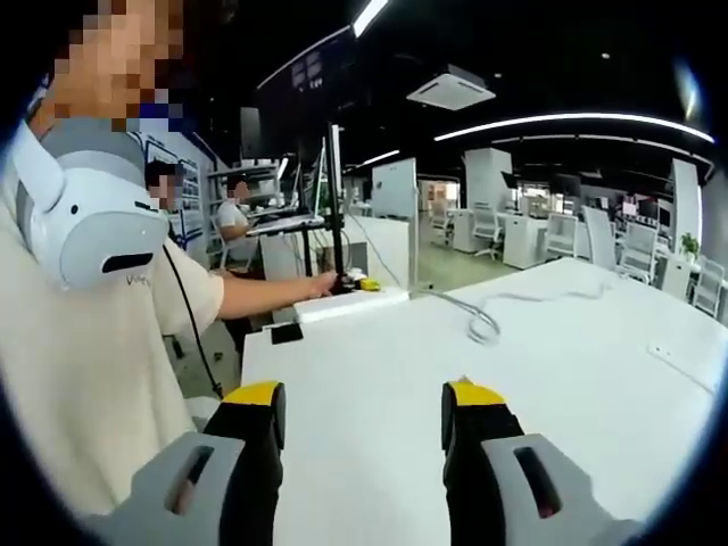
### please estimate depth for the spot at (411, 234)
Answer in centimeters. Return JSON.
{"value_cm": 228.3}

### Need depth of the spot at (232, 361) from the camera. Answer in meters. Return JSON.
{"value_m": 1.379}

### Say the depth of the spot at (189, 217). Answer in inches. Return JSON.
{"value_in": 109.8}

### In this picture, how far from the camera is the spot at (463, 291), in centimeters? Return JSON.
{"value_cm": 49.4}

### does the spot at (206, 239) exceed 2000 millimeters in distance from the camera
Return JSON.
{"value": true}

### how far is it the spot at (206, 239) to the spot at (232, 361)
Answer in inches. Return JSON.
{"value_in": 123.4}

